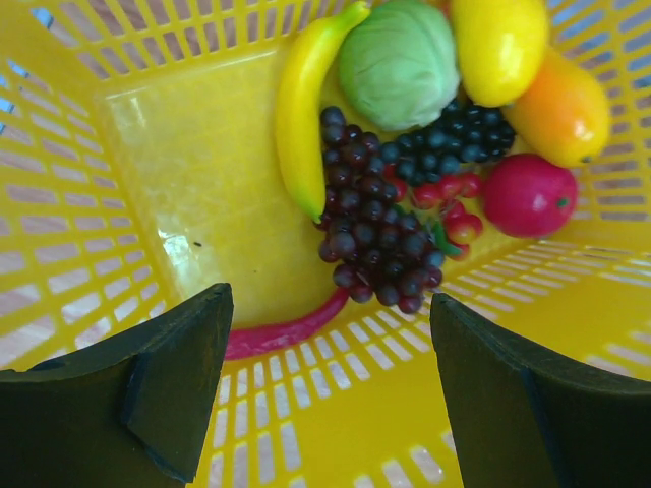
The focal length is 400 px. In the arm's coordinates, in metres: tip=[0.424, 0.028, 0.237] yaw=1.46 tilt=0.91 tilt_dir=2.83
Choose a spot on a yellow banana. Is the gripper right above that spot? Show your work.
Yellow banana: at (312, 51)
Spot straight below the gripper: (272, 268)
Error right in the image ≈ 0.019 m
Error up in the image ≈ 0.169 m
Image right, in the arm's axes = (cos(yaw), sin(yaw)) = (cos(1.46), sin(1.46)) = (0.111, 0.994)
Image up, in the arm's axes = (-sin(yaw), cos(yaw)) = (-0.994, 0.111)
Move = error right · image right + error up · image up = 0.019 · (0.111, 0.994) + 0.169 · (-0.994, 0.111) = (-0.166, 0.038) m
Goal = tip + move = (0.424, 0.028) + (-0.166, 0.038) = (0.258, 0.066) m
Length of the move = √((-0.166)² + 0.038²) = 0.170 m
Lined up (within 0.02 m)? 0.170 ≥ 0.02, so no
